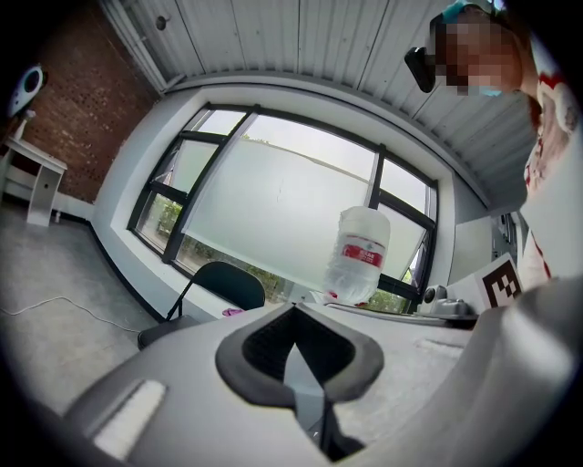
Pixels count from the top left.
Input: Could you estimate how far the spot at pixel <197, 239> is from the camera (metres)?
Output: 1.186 m
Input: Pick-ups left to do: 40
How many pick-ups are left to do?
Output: 40 pick-ups
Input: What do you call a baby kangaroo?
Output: A joey
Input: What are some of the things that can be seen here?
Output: Windows, a chair, a bottle, a brick wall, a person and a gripper
Input: In this picture, how far from the camera is the chair at <224, 285> (metres)?
Output: 0.700 m
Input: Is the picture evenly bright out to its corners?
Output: No, the corners are dark
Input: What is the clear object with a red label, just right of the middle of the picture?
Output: It is a clear plastic bottle.
